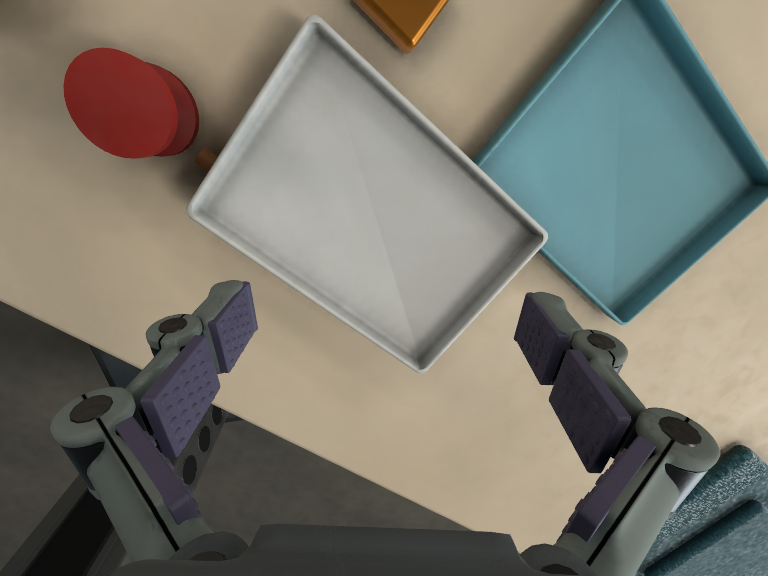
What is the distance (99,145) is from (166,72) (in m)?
0.079

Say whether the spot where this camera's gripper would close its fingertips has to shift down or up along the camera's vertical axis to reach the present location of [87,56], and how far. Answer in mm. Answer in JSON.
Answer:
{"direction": "up", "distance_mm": 165}

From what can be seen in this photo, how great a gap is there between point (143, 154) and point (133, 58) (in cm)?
6.2

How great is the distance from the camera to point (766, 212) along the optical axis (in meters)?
0.383

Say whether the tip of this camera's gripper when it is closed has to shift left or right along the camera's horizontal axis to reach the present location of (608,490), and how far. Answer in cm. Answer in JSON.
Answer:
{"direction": "right", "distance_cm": 4.2}

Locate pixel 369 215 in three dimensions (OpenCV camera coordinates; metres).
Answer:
(-0.013, -0.065, 0.312)

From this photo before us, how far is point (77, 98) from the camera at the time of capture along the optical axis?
24.1 centimetres

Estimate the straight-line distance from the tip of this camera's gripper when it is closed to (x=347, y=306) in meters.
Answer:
0.202

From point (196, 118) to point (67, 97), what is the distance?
8.1 centimetres

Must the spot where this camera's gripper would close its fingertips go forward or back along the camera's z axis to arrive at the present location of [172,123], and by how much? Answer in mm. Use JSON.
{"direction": "forward", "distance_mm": 114}

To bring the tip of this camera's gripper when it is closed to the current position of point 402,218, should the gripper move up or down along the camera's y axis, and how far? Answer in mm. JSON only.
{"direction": "up", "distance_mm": 72}

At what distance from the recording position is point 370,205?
1.013ft

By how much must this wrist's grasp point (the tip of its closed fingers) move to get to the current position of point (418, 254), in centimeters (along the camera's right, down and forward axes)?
(3.1, -4.0, 18.7)

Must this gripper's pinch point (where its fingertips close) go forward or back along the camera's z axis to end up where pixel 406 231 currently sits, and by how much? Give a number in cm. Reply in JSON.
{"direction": "forward", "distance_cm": 17.9}

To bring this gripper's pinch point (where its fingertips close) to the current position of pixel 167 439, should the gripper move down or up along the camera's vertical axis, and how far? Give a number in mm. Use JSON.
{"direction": "down", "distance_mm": 30}

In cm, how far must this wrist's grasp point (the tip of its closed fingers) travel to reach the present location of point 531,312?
5.5

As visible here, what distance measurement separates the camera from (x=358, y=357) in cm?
40.5

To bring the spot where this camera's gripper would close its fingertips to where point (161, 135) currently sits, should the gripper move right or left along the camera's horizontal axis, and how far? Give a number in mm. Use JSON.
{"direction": "left", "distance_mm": 165}

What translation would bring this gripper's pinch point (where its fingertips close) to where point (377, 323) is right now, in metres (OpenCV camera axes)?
(-0.008, 0.027, 0.207)

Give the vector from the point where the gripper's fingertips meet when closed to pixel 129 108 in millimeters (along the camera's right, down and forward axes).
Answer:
(-183, -137, 107)
